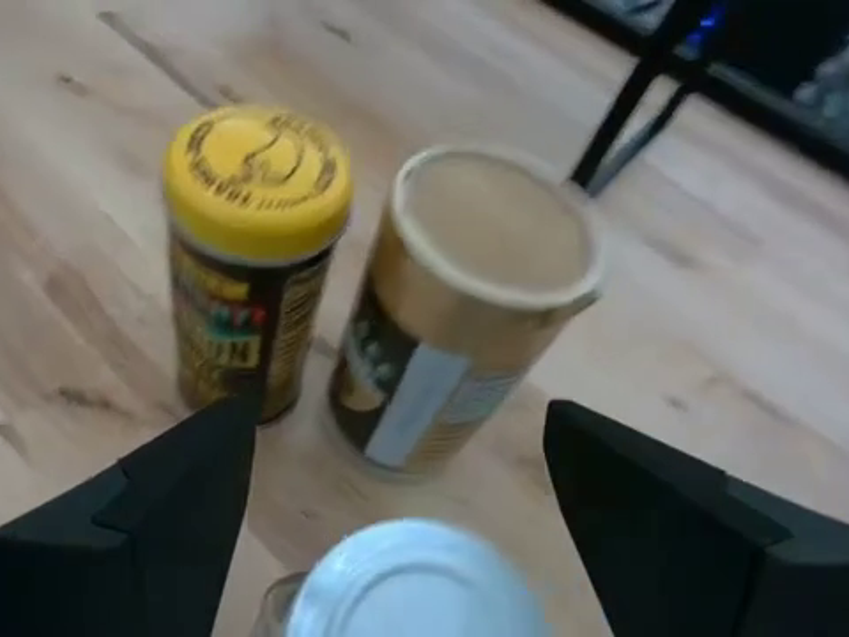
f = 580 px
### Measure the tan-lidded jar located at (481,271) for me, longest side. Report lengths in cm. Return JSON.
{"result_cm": 11.2}

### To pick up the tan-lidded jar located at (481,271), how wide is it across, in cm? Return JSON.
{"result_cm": 5.2}

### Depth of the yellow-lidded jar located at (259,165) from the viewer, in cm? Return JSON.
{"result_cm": 14.4}

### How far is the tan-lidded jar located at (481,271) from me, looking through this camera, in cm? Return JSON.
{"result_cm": 13.5}

